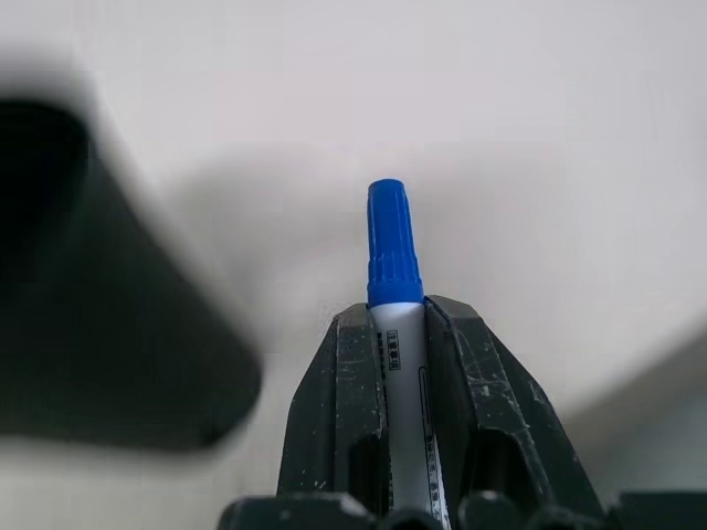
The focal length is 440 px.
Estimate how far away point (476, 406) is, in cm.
6.3
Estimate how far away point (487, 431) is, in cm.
6.0
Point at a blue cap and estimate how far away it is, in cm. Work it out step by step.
Location: (392, 243)
Endpoints: (369, 244), (413, 240)
Size in pixels = √((413 - 369)² + (244 - 240)²) = 44 px
True size ≈ 1.0 cm
Distance from the camera = focal length × true size / size in pixels = 440 × 1.0 / 44 = 10.0 cm
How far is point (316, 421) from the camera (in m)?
0.06
